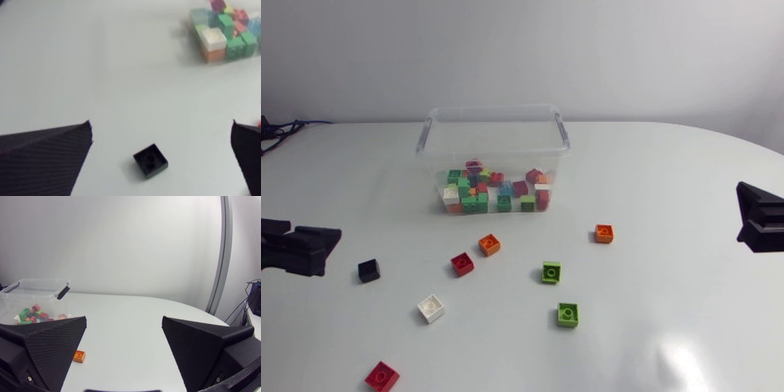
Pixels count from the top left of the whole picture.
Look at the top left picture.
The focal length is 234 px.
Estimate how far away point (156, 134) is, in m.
0.314
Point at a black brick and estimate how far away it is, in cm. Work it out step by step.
Location: (151, 161)
Endpoints: (139, 167), (162, 154)
Apparent size = sqrt((162 - 139)^2 + (167 - 154)^2) = 26 px
True size ≈ 3.2 cm
Distance = focal length * true size / apparent size = 234 * 3.2 / 26 = 28.8 cm
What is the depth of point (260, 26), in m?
0.344
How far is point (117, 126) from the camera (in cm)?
32.5
